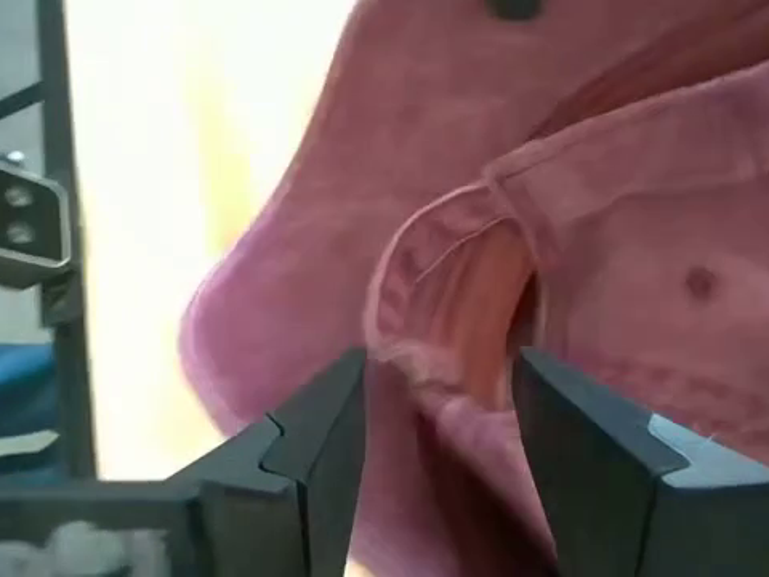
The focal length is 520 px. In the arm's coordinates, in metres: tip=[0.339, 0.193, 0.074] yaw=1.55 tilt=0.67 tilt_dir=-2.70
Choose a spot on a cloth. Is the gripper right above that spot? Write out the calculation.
Cloth: at (455, 80)
Where the gripper would land: (509, 393)
Offset right in the image ≈ -0.005 m
Offset up in the image ≈ 0.095 m
Image right, in the arm's axes = (cos(yaw), sin(yaw)) = (cos(1.55), sin(1.55)) = (0.021, 1.000)
Image up, in the arm's axes = (-sin(yaw), cos(yaw)) = (-1.000, 0.021)
Move = offset right * image right + offset up * image up = -0.005 * (0.021, 1.000) + 0.095 * (-1.000, 0.021) = (-0.095, -0.003) m
New position = tip + move = (0.339, 0.193) + (-0.095, -0.003) = (0.244, 0.190) m
Distance to move = sqrt((-0.095)^2 + (-0.003)^2) = 0.095 m
Lined up (within 0.02 m)? 0.095 >= 0.02, so no
